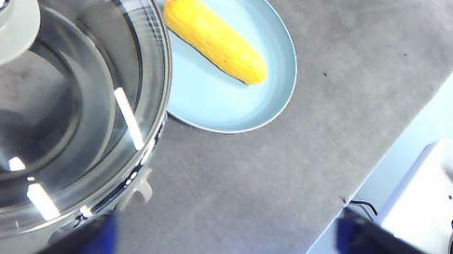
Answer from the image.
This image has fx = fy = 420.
Input: A tray lid slides in from the camera's right side. Which is hidden first: the lid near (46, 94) or the yellow ribbed corn?
Output: the yellow ribbed corn
Input: From the camera's perspective, is 'to the left of the lid' a wrong description of where the yellow ribbed corn is?
Output: yes
